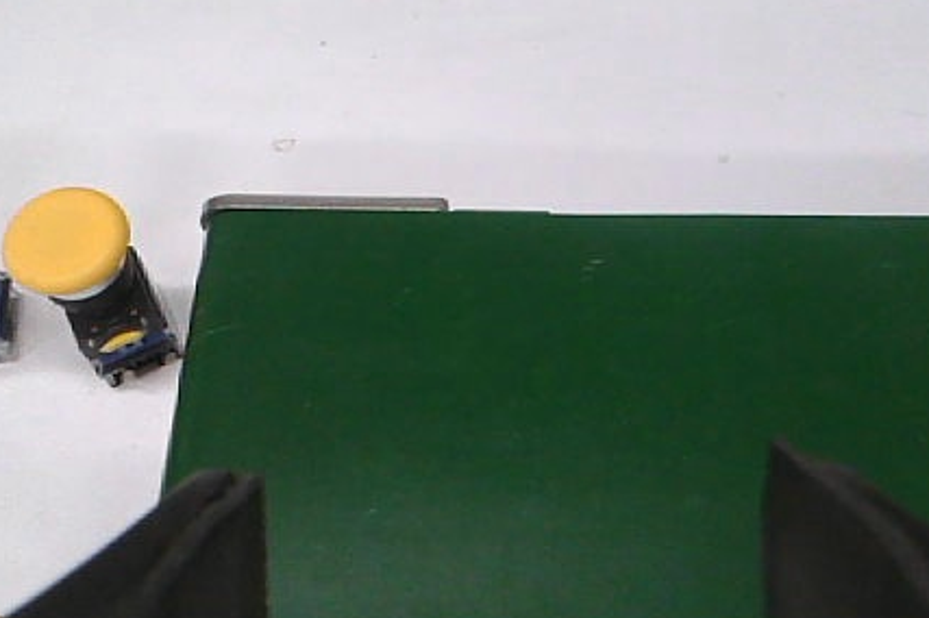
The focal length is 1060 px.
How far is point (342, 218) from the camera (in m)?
0.339
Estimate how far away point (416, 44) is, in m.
0.457
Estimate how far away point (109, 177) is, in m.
0.428
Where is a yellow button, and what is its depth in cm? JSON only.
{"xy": [66, 240], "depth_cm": 32.9}
